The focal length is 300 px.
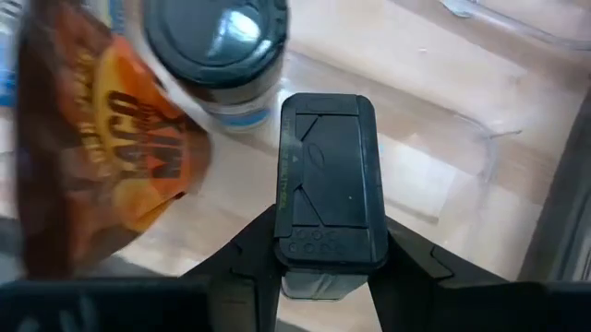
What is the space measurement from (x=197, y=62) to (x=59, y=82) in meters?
0.036

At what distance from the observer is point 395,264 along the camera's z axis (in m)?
0.074

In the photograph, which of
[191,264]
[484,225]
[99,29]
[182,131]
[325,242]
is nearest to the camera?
[325,242]

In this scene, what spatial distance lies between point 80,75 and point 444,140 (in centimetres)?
21.0

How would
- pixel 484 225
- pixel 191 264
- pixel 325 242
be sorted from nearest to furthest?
pixel 325 242, pixel 191 264, pixel 484 225

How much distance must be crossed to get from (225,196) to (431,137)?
148mm

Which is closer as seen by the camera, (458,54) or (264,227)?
(264,227)

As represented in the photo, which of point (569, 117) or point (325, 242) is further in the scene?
point (569, 117)

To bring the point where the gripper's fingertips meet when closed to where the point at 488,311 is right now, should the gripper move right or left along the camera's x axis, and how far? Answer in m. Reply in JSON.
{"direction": "right", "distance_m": 0.018}

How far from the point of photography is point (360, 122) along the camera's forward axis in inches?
3.62

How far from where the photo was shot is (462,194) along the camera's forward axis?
0.213 meters

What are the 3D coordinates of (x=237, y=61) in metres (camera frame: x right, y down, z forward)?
(-0.017, -0.031, 0.087)

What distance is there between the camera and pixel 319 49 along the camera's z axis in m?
0.204

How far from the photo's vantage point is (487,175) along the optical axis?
0.706ft

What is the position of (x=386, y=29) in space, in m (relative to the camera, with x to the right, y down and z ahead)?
(0.064, -0.097, 0.210)

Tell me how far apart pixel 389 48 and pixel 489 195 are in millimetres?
128

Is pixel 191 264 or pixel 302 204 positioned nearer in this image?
pixel 302 204

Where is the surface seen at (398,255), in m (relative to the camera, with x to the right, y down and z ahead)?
(0.025, 0.021, 0.072)

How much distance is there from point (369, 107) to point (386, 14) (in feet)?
0.497

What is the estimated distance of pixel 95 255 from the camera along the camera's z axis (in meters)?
0.089

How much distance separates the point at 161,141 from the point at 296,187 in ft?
0.269

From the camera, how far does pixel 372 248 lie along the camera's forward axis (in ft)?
0.247

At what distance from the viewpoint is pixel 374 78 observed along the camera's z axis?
20.8 centimetres

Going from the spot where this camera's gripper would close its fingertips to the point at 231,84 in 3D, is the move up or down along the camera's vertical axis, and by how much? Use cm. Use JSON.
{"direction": "up", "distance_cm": 4.3}

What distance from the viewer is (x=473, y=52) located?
0.711 ft

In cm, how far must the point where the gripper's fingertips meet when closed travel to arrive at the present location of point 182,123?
9.4

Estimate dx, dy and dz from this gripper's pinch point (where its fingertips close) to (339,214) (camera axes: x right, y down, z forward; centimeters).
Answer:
(0.1, -0.6, -3.0)
